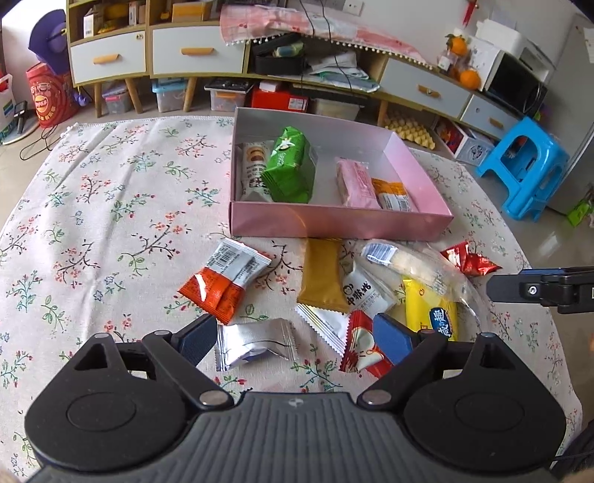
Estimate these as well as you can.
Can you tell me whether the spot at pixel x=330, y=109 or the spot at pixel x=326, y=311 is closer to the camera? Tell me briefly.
The nearer one is the spot at pixel x=326, y=311.
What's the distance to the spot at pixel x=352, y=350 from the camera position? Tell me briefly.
About 18.6cm from the camera.
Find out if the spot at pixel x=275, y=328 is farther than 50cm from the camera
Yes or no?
No
